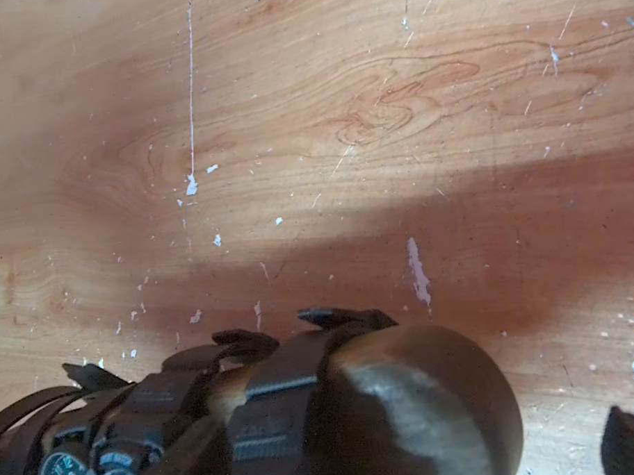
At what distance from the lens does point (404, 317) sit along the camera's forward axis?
0.21 meters

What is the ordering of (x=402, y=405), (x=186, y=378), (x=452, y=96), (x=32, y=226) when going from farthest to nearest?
(x=32, y=226)
(x=452, y=96)
(x=186, y=378)
(x=402, y=405)

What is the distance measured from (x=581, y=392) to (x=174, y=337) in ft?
0.80

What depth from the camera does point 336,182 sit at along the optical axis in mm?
245

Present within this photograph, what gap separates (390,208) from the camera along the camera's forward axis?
0.22 metres

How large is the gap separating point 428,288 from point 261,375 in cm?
9.2

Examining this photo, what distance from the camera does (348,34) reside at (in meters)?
0.25

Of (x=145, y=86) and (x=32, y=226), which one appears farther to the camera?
(x=32, y=226)

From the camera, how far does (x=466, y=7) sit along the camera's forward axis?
7.85 inches

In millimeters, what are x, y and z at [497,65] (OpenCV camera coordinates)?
(79, -71, 188)

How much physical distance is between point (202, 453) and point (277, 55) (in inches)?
9.18

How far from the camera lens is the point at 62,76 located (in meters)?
0.47

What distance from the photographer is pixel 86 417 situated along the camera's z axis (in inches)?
7.46

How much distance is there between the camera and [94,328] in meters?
0.39

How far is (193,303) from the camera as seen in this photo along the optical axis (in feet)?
1.03

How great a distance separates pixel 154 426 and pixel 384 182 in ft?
0.42

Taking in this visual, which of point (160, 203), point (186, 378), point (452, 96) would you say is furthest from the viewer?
point (160, 203)

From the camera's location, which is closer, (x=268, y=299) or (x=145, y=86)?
(x=268, y=299)

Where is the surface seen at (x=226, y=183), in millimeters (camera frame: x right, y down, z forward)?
(-52, -33, 304)

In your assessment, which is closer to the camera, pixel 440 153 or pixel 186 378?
pixel 186 378

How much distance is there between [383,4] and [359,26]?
17mm

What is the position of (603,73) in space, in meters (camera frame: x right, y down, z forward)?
(0.111, -0.060, 0.158)

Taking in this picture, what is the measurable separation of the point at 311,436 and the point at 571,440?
0.349ft
